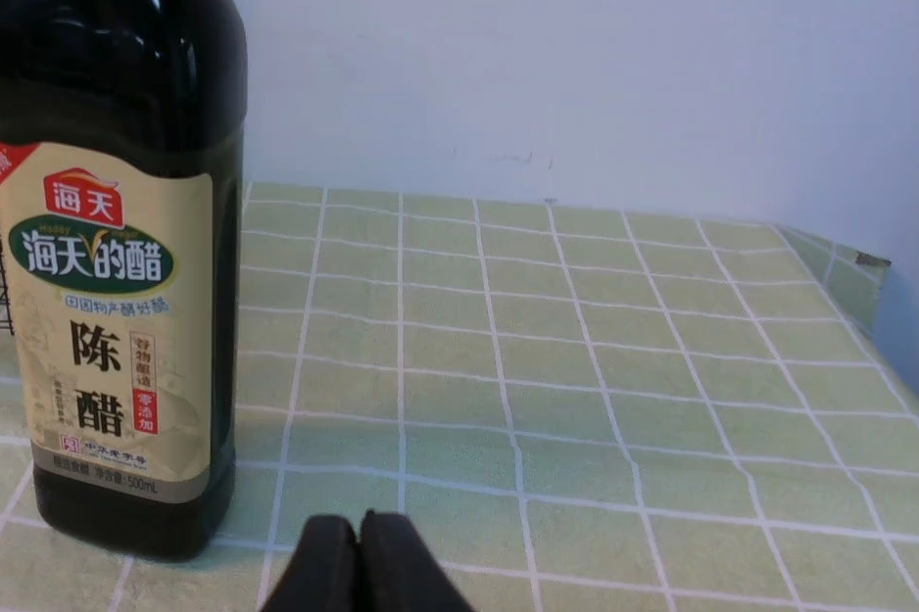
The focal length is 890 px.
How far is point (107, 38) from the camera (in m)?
0.20
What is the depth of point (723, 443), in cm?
41.8
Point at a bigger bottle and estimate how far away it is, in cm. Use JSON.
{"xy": [108, 57], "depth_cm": 20.4}
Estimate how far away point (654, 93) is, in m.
0.57
